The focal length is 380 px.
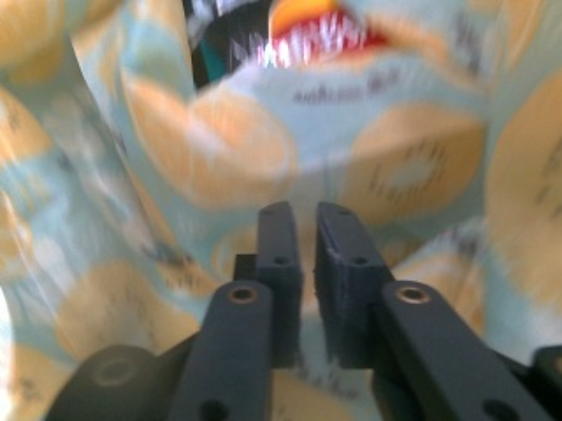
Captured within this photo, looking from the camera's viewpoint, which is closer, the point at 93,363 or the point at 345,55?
the point at 93,363

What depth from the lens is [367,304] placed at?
0.253ft

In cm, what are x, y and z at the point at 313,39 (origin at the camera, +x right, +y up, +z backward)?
(1.2, 6.4, -14.2)

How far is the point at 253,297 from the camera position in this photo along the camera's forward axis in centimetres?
6.8

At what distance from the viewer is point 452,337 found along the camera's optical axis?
2.32 inches

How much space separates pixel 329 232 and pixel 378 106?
0.071 meters

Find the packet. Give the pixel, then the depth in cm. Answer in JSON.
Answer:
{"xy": [311, 34], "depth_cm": 14.2}

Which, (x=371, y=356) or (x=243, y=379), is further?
(x=371, y=356)

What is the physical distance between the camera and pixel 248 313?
0.064 meters

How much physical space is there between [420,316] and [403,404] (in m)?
0.014

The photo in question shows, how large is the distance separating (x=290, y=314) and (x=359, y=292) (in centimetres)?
1.5

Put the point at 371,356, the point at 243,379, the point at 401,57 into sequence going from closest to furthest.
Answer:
the point at 243,379, the point at 371,356, the point at 401,57

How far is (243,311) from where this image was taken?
0.065 meters

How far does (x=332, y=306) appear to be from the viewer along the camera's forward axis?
0.082 meters

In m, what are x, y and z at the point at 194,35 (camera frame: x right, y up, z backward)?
(-0.034, 0.069, -0.149)

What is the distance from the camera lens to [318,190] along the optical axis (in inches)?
5.29

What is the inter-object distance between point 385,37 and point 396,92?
0.068 ft

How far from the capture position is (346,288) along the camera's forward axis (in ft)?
0.252
